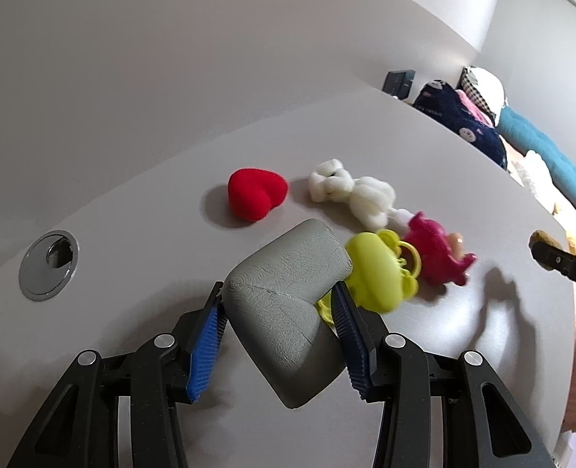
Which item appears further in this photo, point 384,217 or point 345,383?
point 384,217

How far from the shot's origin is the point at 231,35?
195 mm

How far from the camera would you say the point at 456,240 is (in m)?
0.179

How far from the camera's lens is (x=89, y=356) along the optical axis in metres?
0.061

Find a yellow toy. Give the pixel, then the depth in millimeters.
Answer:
[375,272], 161 millimeters

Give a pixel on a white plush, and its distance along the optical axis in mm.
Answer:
(352, 194), 217 mm

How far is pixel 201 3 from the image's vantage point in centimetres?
15.0

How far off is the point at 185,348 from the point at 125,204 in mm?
177

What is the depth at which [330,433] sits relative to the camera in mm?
122

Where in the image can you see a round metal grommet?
[48, 265]

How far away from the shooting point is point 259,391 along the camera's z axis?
134 mm

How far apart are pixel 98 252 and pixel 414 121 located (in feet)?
1.584

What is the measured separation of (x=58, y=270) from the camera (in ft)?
0.487

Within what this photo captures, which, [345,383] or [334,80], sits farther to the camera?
[334,80]

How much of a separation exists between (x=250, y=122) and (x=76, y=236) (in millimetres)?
227

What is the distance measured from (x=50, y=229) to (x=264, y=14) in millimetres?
284

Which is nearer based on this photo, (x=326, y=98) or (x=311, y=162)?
(x=311, y=162)

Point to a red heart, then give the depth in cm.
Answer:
(256, 194), 19.7 cm

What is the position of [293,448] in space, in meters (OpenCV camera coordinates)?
(0.004, 0.119, 0.114)

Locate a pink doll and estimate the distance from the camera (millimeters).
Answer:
(437, 252), 180 millimeters

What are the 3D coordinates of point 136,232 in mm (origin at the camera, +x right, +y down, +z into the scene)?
(-117, -1, 186)

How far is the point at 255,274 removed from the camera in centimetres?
10.2

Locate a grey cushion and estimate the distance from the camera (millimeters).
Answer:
(287, 295), 101 millimeters
